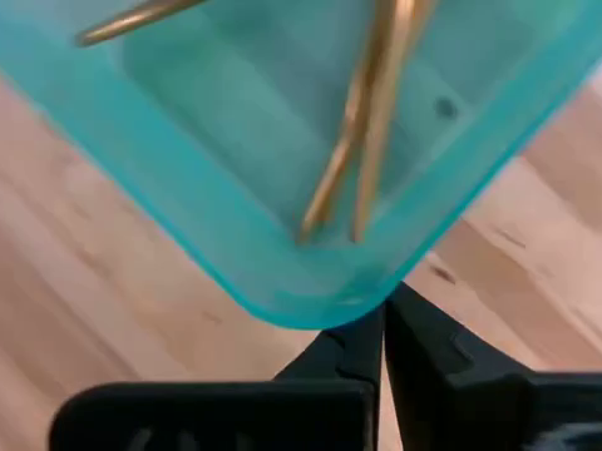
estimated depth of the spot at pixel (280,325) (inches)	6
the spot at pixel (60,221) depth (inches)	6
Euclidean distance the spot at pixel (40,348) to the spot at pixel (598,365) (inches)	8
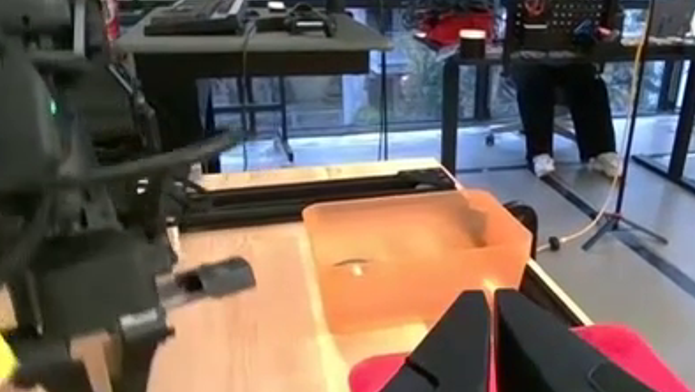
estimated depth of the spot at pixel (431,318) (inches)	19
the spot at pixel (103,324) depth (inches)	12
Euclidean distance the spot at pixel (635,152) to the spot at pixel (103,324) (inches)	140
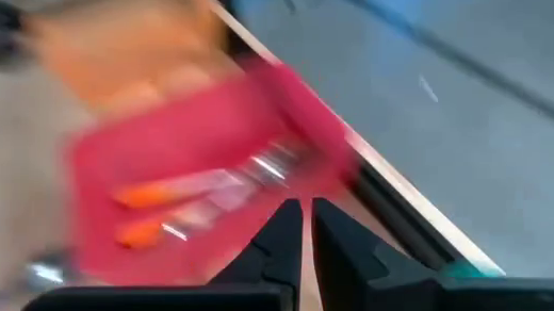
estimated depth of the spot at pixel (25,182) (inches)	12
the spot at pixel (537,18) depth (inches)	70
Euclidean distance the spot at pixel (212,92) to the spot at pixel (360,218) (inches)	6
